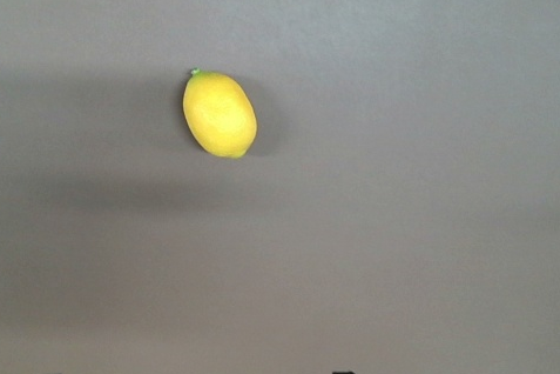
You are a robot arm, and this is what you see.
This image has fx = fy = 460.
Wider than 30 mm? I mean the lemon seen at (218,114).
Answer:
Yes.
